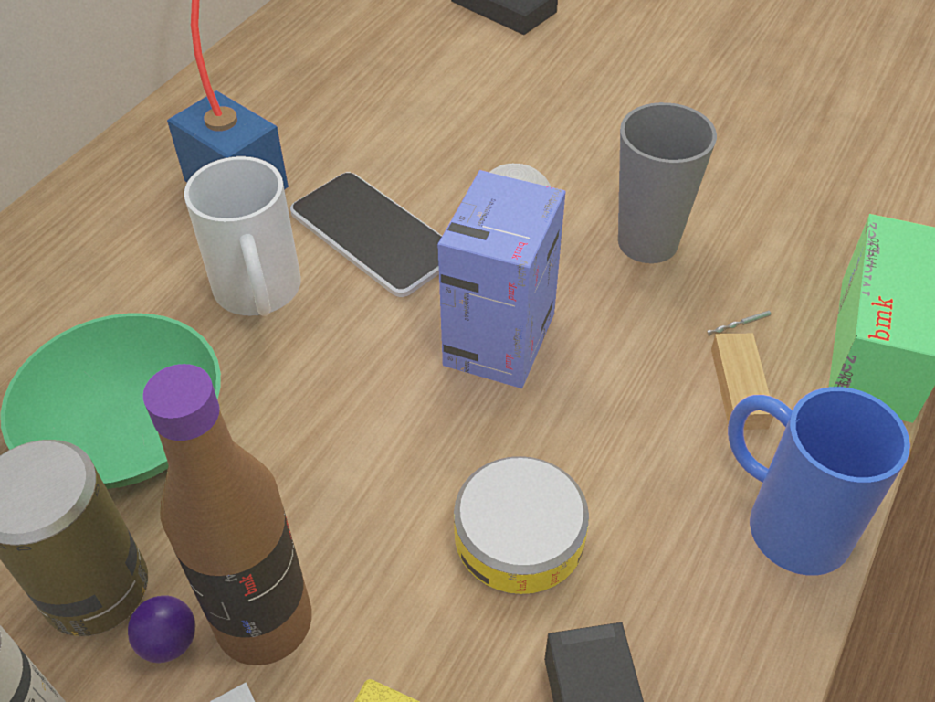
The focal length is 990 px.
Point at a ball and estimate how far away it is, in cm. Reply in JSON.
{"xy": [162, 629], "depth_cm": 57.2}
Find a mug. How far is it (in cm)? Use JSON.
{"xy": [244, 235], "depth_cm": 71.0}
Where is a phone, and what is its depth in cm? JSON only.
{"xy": [372, 232], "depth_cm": 82.3}
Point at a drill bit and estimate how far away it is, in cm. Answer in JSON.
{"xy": [742, 322], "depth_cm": 76.3}
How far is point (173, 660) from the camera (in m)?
0.60
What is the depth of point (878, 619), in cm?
131.1
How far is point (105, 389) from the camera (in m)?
0.72
